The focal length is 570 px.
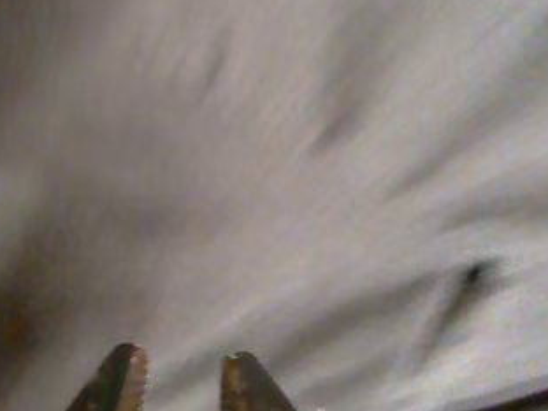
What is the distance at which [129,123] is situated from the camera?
12.6 cm

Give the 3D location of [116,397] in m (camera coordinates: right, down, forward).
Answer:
(-0.020, 0.024, 0.072)

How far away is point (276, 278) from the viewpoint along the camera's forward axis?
15.7 cm

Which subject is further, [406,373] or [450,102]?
[406,373]

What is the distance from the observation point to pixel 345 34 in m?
0.137

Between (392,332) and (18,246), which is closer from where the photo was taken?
(18,246)

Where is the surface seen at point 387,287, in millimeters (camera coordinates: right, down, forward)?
(32, 23, 173)

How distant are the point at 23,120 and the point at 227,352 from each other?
84 mm

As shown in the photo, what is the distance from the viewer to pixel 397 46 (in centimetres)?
14.4

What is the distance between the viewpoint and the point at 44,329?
139 mm

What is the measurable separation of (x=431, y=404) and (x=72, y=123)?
0.149 meters

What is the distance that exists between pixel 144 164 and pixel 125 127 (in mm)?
10

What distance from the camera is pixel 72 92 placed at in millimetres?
119

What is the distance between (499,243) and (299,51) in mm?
90

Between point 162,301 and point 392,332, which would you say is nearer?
point 162,301

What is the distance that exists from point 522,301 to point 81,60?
6.12 inches

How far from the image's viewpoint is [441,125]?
158 mm

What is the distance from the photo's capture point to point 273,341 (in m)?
0.165

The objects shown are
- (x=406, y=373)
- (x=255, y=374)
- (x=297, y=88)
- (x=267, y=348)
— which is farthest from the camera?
(x=406, y=373)

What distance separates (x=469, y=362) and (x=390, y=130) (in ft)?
0.295

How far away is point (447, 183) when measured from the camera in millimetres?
166

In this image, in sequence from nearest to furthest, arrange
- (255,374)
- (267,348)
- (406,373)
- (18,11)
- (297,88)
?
(255,374), (18,11), (297,88), (267,348), (406,373)

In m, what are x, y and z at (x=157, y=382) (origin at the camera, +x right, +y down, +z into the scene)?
(-0.032, 0.048, 0.156)
